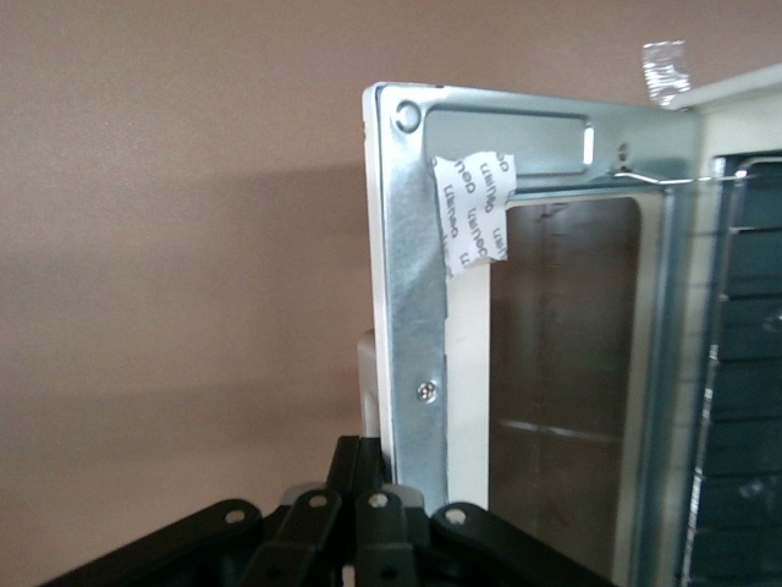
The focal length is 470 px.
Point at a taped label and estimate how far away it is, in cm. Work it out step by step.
Location: (474, 210)
Opposite edges: (472, 155), (486, 261)
Size in the image = √((486 − 472)² + (261 − 155)²) = 107 px
Actual size ≈ 3.0 cm
Depth = focal length × actual size / size in the image = 470 × 3.0 / 107 = 13.2 cm
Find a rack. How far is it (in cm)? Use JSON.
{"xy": [745, 366], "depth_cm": 17.5}
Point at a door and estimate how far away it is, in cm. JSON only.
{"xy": [416, 307], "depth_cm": 13.0}
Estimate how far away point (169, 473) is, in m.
0.260
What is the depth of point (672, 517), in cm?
19.7
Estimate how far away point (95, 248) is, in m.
0.231
